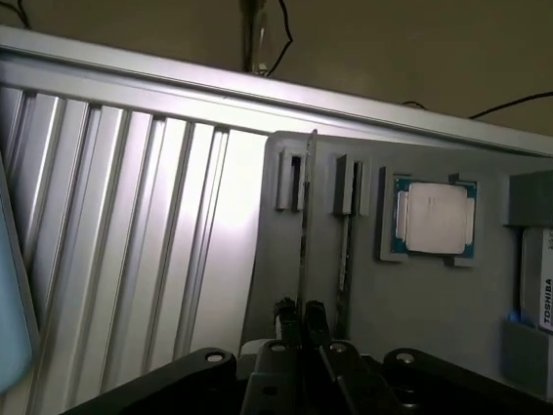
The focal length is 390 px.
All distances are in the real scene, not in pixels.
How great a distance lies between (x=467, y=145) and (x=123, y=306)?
0.247 m

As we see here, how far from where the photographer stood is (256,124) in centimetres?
24.4

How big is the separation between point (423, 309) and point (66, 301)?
0.712 ft

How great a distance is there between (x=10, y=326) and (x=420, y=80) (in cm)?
123.3

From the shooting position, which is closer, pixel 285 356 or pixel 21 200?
pixel 285 356

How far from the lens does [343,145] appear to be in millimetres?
238

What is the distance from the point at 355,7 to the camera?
1170mm

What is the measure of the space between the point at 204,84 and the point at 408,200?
14.4 centimetres

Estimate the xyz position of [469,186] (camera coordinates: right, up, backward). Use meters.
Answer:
(0.117, 0.013, -0.236)

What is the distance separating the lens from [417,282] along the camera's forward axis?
9.40 inches

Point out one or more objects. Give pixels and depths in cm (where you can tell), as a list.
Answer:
- silver processor chip (436, 219): 22.9 cm
- ram (306, 219)

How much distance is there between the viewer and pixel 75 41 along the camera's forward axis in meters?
0.234

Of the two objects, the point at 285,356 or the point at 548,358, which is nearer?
the point at 285,356

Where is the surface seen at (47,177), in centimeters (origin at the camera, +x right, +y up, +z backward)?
(-14.0, 1.9, -22.9)

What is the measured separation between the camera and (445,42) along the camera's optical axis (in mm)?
1200

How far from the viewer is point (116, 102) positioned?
0.235 metres

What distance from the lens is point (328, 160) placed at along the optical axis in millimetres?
235

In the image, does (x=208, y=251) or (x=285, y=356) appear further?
(x=208, y=251)
